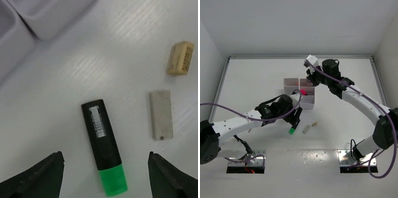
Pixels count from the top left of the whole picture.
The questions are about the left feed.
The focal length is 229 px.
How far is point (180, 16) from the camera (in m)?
0.246
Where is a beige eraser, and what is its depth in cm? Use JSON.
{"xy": [181, 58], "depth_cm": 23.2}
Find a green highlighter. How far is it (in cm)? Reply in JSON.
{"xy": [104, 149], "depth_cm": 24.0}
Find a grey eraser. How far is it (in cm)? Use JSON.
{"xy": [161, 115], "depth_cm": 25.0}
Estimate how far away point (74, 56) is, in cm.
23.7
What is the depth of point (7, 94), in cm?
23.2
